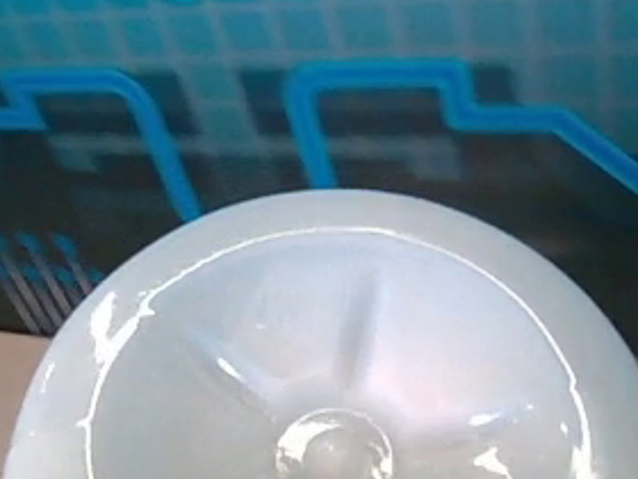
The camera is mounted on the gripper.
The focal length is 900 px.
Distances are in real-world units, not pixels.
Distance between the spot at (331, 372) and the spot at (142, 368) please
Tell me briefly. Around 0.016 m.
Distance between the spot at (614, 192) and the spot at (475, 404) please
Tell me briefly. Around 0.482 m.
Distance between the spot at (174, 60) and the spot at (169, 464) please
Tell me briefly. Around 0.517 m.
Need depth of the spot at (504, 466) from the camera. Tell me briefly. Roughly 0.072 m.
